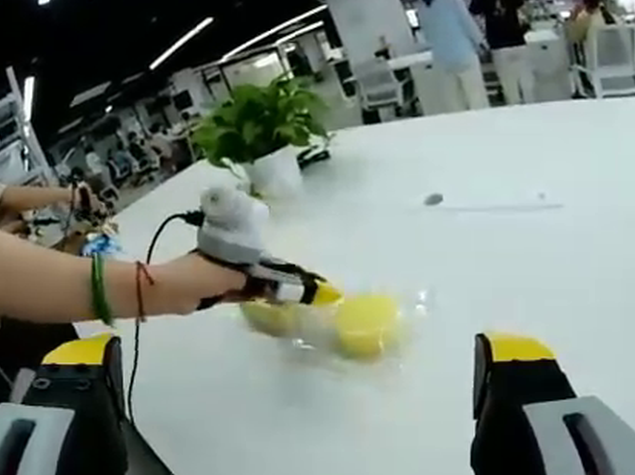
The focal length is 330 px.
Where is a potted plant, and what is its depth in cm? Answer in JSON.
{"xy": [255, 129], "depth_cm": 75.8}
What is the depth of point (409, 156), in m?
0.824
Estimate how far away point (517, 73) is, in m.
2.169
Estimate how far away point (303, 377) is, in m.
0.346
